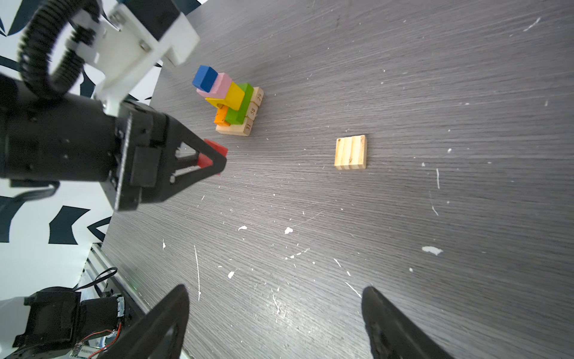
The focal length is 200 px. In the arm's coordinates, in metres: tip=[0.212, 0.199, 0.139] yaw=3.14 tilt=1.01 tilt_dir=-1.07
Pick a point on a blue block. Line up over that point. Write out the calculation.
Blue block: pixel (204, 77)
Where the gripper would land: (353, 278)
Error right in the picture ≈ -0.132 m
Error up in the picture ≈ 0.230 m
Picture right, in the arm's axes = (cos(yaw), sin(yaw)) = (cos(3.14), sin(3.14)) = (-1.000, 0.002)
Picture up, in the arm's axes = (-sin(yaw), cos(yaw)) = (-0.002, -1.000)
Move = error right × picture right + error up × picture up = -0.132 × (-1.000, 0.002) + 0.230 × (-0.002, -1.000) = (0.132, -0.230) m
Target = tip + move = (0.212, 0.199) + (0.132, -0.230) = (0.344, -0.031) m
Distance to move = √(0.132² + (-0.230)²) = 0.265 m
Lined up to begin with (within 0.02 m)? 0.265 ≥ 0.02, so no
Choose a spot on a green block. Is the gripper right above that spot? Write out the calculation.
Green block: pixel (238, 117)
Where the gripper would land: (353, 278)
Error right in the picture ≈ -0.132 m
Error up in the picture ≈ 0.208 m
Picture right, in the arm's axes = (cos(yaw), sin(yaw)) = (cos(3.14), sin(3.14)) = (-1.000, 0.002)
Picture up, in the arm's axes = (-sin(yaw), cos(yaw)) = (-0.002, -1.000)
Move = error right × picture right + error up × picture up = -0.132 × (-1.000, 0.002) + 0.208 × (-0.002, -1.000) = (0.132, -0.208) m
Target = tip + move = (0.212, 0.199) + (0.132, -0.208) = (0.344, -0.009) m
Distance to move = √(0.132² + (-0.208)²) = 0.246 m
Lined up (within 0.02 m)? 0.246 ≥ 0.02, so no
